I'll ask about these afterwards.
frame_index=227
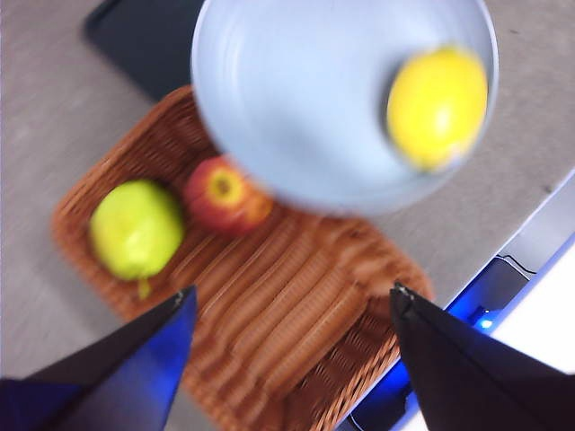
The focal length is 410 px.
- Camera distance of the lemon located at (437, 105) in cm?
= 24.5
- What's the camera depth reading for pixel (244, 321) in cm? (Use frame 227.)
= 37.8
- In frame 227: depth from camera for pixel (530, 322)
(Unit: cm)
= 36.2
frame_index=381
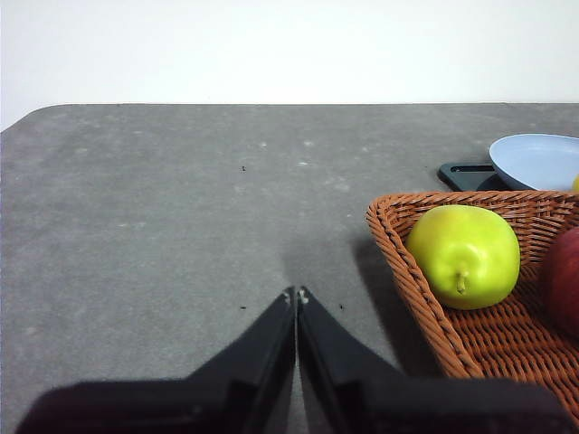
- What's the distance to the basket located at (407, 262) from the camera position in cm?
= 25.1
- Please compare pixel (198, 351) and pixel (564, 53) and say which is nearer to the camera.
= pixel (198, 351)
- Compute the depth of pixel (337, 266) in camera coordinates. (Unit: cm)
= 34.9
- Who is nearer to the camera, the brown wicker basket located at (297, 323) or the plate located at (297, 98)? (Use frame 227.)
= plate
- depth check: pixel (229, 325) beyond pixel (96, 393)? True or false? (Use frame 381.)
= True.
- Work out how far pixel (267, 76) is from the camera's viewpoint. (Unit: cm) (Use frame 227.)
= 27.8
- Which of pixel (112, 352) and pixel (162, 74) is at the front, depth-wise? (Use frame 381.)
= pixel (112, 352)
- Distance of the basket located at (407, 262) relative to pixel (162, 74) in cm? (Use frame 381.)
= 61.5
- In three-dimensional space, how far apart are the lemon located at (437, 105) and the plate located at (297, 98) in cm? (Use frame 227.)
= 9.1
